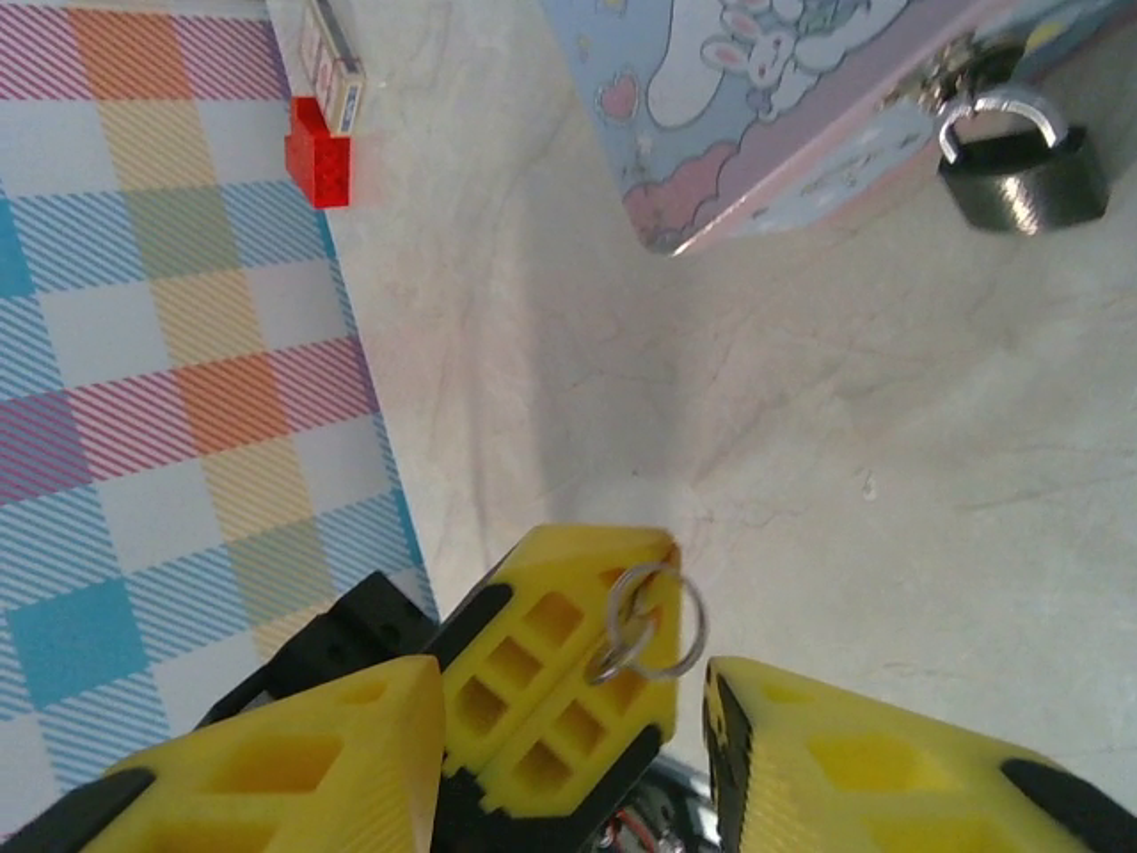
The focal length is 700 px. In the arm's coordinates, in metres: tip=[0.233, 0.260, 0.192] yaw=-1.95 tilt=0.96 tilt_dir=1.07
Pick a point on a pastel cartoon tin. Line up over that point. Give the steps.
Pastel cartoon tin: pixel (782, 80)
Where the gripper would land: (1113, 415)
Offset right in the image: about -0.058 m
Offset up in the image: about 0.083 m
Image right, in the arm's axes = (cos(yaw), sin(yaw)) = (cos(-1.95), sin(-1.95)) = (-0.370, -0.929)
Image up, in the arm's axes = (-sin(yaw), cos(yaw)) = (0.929, -0.370)
Move = offset right * image right + offset up * image up = -0.058 * (-0.370, -0.929) + 0.083 * (0.929, -0.370) = (0.099, 0.023) m
Target = tip + move = (0.233, 0.260) + (0.099, 0.023) = (0.332, 0.283) m
Distance to move = sqrt(0.099^2 + 0.023^2) = 0.102 m
Lined up before moving (within 0.02 m)? 0.102 >= 0.02, so no
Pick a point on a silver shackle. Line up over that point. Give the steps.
Silver shackle: pixel (1063, 127)
Where the gripper would land: (1113, 415)
Offset right in the image: about -0.016 m
Offset up in the image: about 0.071 m
Image right, in the arm's axes = (cos(yaw), sin(yaw)) = (cos(-1.95), sin(-1.95)) = (-0.370, -0.929)
Image up, in the arm's axes = (-sin(yaw), cos(yaw)) = (0.929, -0.370)
Move = offset right * image right + offset up * image up = -0.016 * (-0.370, -0.929) + 0.071 * (0.929, -0.370) = (0.072, -0.011) m
Target = tip + move = (0.233, 0.260) + (0.072, -0.011) = (0.305, 0.249) m
Distance to move = sqrt(0.072^2 + (-0.011)^2) = 0.073 m
Lined up before moving (within 0.02 m)? 0.073 >= 0.02, so no
